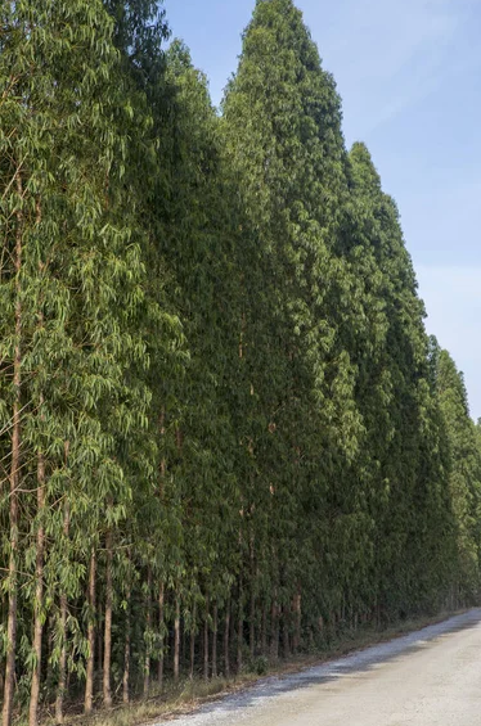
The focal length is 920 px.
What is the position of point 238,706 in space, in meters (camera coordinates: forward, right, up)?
(12.23, -0.03, -4.56)

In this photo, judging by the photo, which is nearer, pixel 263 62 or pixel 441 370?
pixel 263 62

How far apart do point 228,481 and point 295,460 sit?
491 centimetres

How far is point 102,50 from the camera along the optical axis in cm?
996

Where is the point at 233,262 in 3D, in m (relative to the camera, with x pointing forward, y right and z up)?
(17.32, -0.13, 1.89)

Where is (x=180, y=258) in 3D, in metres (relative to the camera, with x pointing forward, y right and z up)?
(14.04, -0.91, 1.59)

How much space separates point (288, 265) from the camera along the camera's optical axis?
71.2 feet

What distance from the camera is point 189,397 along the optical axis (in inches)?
553

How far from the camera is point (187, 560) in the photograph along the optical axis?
14213 millimetres

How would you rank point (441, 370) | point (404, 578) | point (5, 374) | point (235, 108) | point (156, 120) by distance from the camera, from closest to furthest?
point (5, 374)
point (156, 120)
point (235, 108)
point (404, 578)
point (441, 370)

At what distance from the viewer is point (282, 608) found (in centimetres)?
2052

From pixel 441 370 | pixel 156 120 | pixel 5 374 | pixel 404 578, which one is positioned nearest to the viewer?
pixel 5 374

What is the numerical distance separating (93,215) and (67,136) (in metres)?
0.99

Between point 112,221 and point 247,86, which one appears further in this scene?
point 247,86

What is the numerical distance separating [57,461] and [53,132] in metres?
3.64

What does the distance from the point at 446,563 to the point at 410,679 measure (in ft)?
88.6

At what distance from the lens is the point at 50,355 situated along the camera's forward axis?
937 centimetres

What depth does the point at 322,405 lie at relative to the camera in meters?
21.4

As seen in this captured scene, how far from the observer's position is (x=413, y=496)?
110 feet

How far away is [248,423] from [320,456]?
3.90m

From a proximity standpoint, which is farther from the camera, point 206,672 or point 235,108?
point 235,108

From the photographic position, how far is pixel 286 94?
2249cm

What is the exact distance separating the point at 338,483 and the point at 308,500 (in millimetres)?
1401
